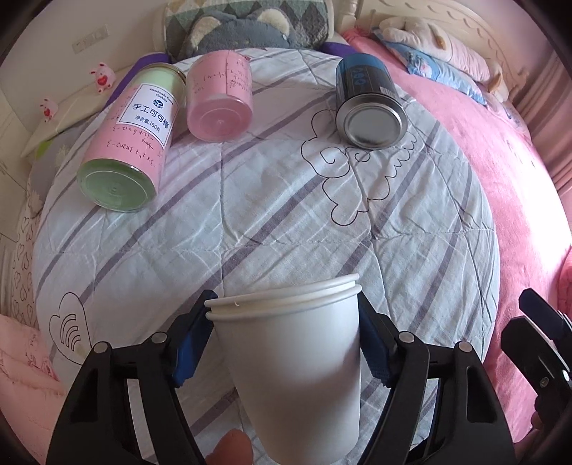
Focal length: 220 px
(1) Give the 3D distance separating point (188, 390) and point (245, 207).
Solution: ~13.2 centimetres
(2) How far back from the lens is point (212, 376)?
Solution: Estimated at 11.1 centimetres.
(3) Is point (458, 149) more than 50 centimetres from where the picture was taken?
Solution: no
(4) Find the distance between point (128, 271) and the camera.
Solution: I'd estimate 13.0 centimetres.
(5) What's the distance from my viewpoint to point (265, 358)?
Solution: Maybe 6.9 centimetres.
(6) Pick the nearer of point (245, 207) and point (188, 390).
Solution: Point (188, 390) is closer to the camera.
